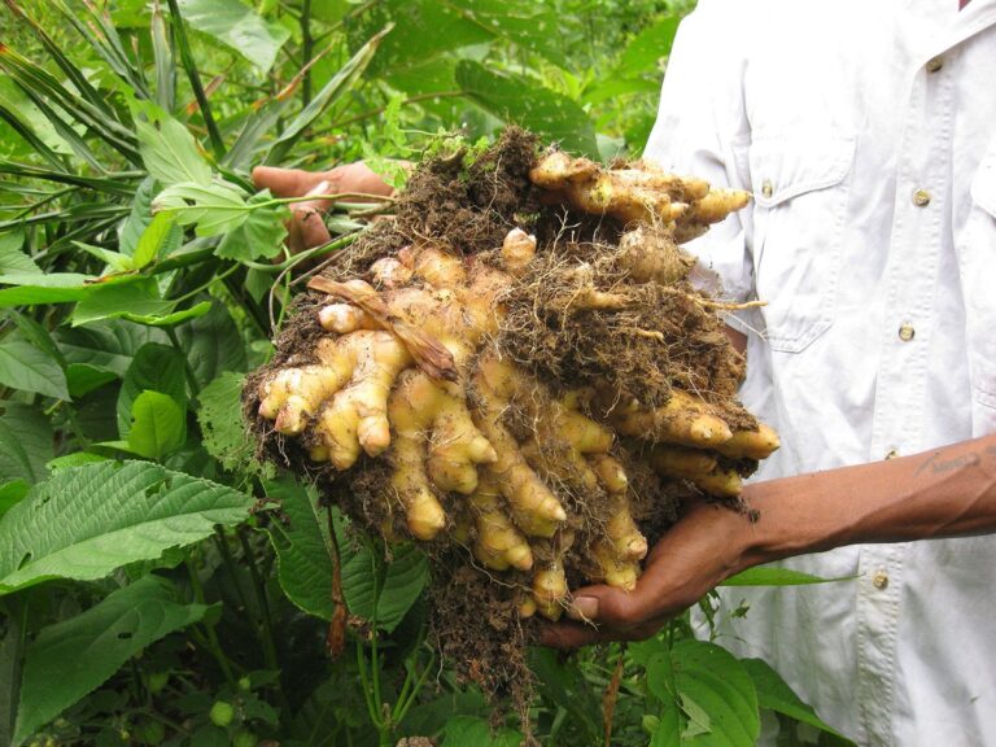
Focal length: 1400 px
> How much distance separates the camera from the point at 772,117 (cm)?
about 106 cm
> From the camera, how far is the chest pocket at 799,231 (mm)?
about 1035 mm
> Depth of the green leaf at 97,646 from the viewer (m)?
about 0.82 m
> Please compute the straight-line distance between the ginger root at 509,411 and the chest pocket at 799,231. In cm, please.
about 35 cm
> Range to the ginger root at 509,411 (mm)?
about 795 mm
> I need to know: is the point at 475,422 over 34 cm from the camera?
yes
